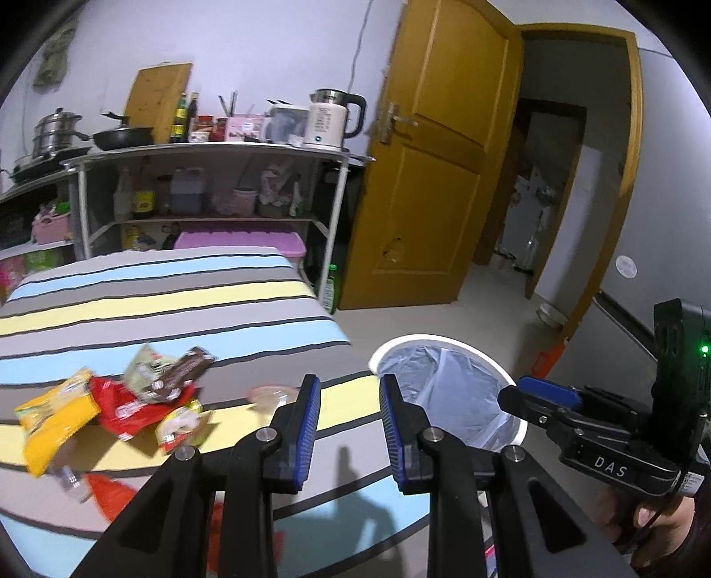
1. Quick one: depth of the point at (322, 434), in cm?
The point at (322, 434) sits about 20.6 cm away.
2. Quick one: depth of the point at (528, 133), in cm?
The point at (528, 133) sits about 205.3 cm away.
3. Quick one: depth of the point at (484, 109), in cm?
The point at (484, 109) sits about 98.6 cm away.
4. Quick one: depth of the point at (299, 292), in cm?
The point at (299, 292) sits about 38.9 cm away.
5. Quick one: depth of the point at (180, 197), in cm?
The point at (180, 197) sits about 93.9 cm away.
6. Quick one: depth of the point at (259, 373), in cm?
The point at (259, 373) sits about 24.6 cm away.
